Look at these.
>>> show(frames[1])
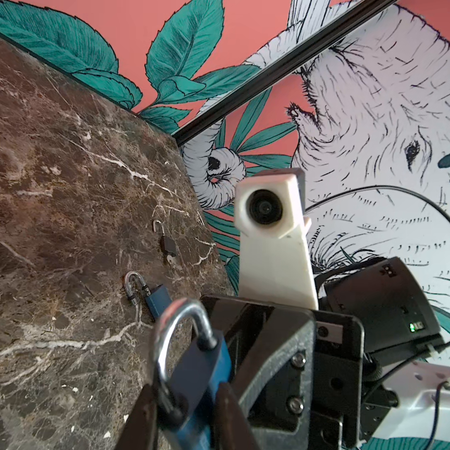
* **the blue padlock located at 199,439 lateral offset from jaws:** right: 4 mm
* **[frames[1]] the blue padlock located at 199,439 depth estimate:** 90 mm
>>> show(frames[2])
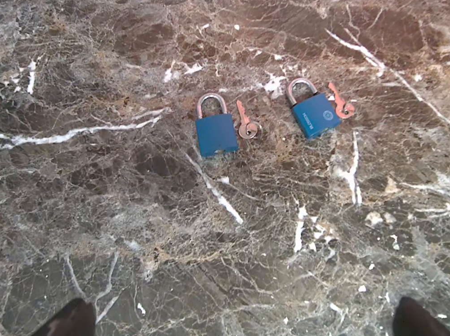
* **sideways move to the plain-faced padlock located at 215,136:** left: 23 mm
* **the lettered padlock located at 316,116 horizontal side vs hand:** right
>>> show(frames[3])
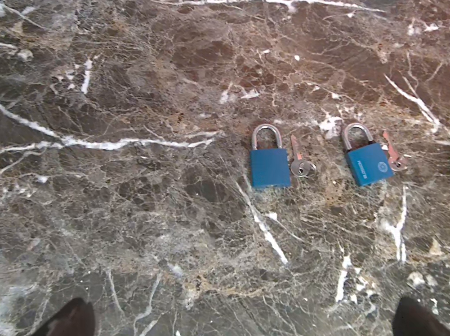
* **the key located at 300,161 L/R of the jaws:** right
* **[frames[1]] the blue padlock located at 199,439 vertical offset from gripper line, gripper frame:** down: 6 mm
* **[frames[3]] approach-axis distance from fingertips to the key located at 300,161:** 208 mm
